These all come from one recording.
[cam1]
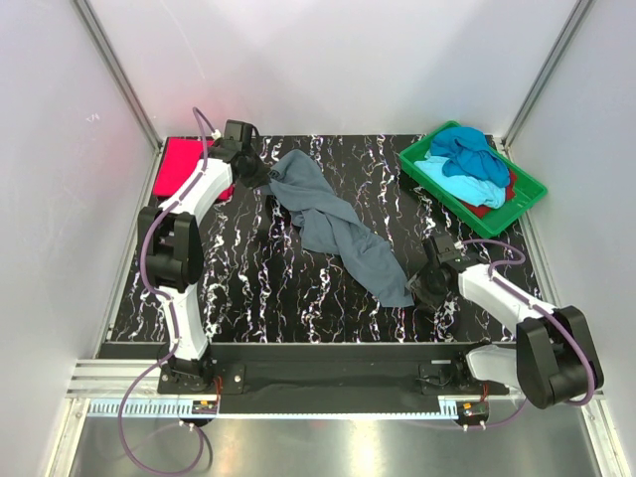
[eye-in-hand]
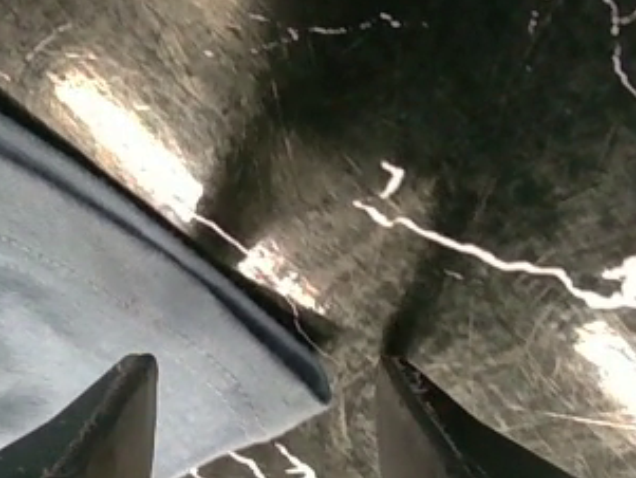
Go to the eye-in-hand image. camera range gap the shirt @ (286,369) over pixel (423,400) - 34 millimetres.
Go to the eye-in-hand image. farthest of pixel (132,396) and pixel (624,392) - Pixel (624,392).
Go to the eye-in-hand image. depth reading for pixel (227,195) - 137 millimetres.
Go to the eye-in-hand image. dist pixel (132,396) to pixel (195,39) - 55 millimetres.
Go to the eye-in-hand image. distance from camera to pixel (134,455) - 126 millimetres.
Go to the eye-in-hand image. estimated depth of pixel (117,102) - 130 millimetres.
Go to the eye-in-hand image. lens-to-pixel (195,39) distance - 121 millimetres.
